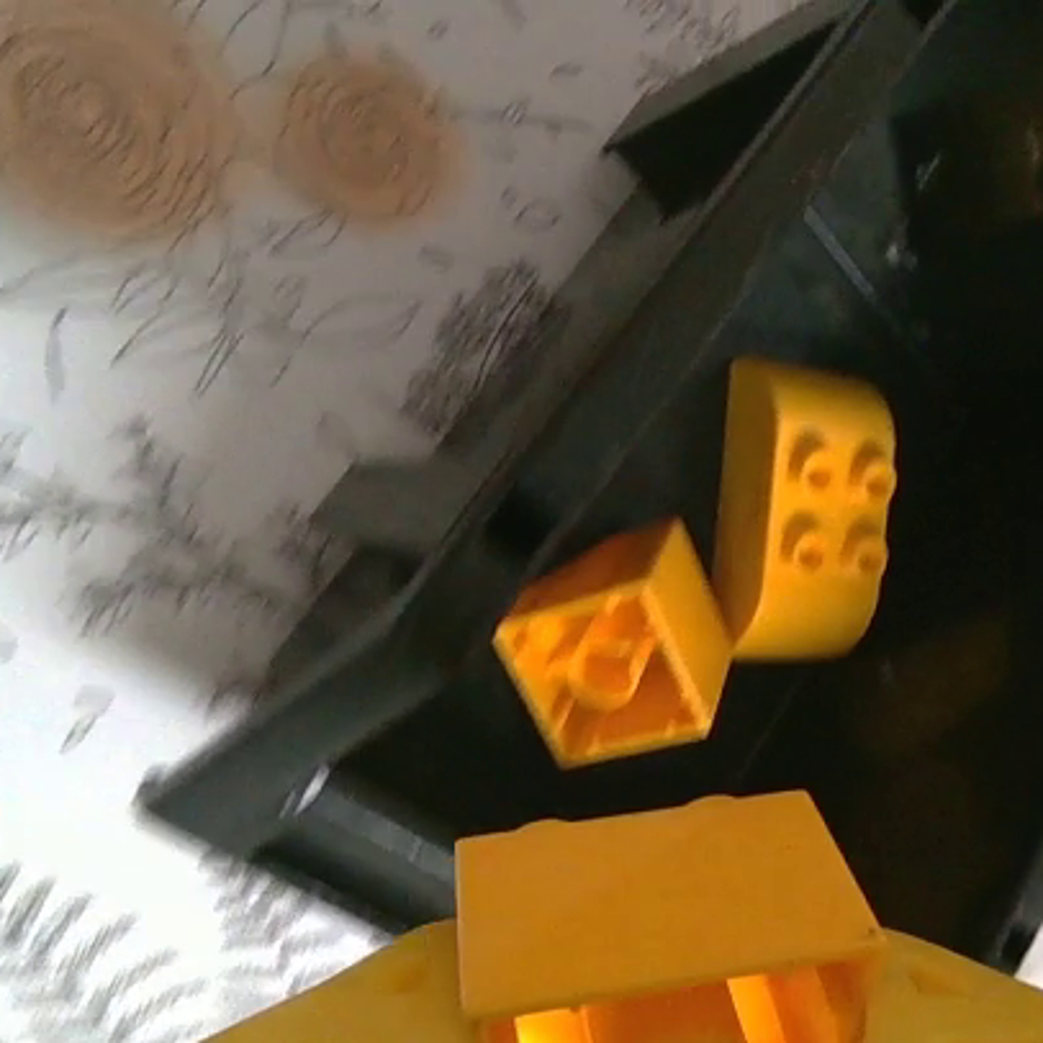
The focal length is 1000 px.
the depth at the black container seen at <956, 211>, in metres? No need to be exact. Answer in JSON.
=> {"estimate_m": 0.20}
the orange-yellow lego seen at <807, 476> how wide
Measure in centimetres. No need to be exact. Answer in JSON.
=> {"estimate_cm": 3}
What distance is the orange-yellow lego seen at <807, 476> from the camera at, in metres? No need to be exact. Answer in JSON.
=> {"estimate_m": 0.20}
